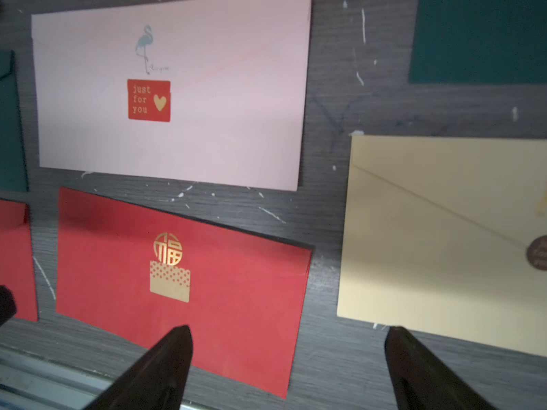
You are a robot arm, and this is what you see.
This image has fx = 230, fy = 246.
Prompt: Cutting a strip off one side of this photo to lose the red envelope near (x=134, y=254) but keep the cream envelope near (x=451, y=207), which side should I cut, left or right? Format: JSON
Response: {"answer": "left"}

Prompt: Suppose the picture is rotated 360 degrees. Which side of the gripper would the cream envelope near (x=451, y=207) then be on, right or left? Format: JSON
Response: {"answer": "right"}

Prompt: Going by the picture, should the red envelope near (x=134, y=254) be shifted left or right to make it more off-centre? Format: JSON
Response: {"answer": "left"}

